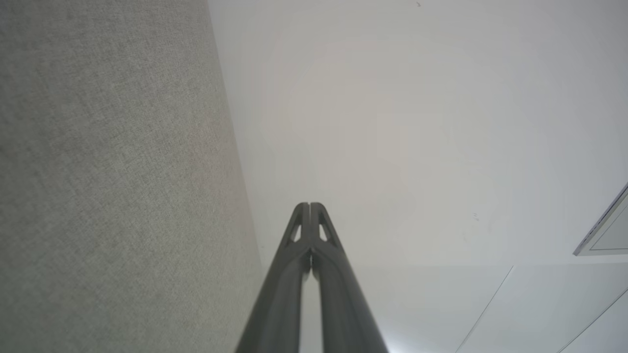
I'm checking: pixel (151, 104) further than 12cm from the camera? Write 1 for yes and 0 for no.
1
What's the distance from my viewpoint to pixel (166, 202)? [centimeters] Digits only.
20.2
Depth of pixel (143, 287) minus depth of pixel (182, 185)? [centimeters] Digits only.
-5.1
